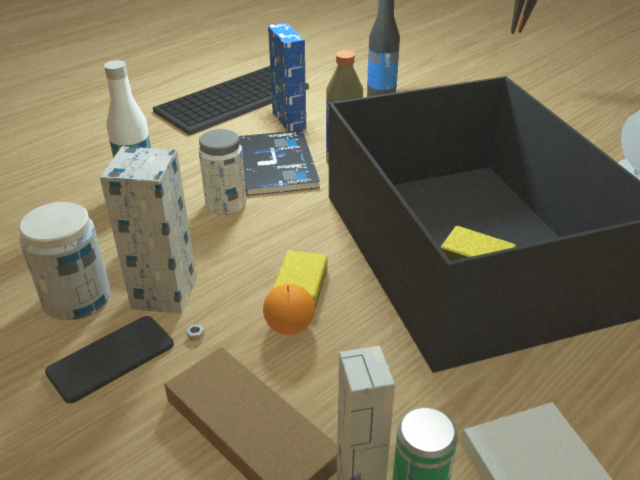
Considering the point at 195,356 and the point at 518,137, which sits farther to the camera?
the point at 518,137

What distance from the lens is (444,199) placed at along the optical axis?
1114 millimetres

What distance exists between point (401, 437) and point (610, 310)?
40.8 centimetres

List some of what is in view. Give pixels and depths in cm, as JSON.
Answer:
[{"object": "box", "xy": [250, 422], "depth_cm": 73.2}, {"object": "keyboard", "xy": [219, 102], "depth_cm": 136.6}]

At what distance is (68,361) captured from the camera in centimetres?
83.2

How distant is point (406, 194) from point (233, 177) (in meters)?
0.287

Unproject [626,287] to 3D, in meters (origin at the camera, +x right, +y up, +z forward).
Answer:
(0.379, -0.059, 0.845)

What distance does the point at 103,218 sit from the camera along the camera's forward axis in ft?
3.552

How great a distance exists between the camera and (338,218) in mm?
1079

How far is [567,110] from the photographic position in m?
1.367

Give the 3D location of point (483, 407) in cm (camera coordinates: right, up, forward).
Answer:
(18.8, -19.2, 78.4)

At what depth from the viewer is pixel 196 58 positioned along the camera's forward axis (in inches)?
62.36

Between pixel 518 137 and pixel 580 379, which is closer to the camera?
pixel 580 379

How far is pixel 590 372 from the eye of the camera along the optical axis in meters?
0.825

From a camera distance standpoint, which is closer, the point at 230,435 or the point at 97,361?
the point at 230,435

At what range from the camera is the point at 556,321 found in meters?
0.841

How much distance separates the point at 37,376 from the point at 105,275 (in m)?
0.156

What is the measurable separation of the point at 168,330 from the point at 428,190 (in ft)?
1.621
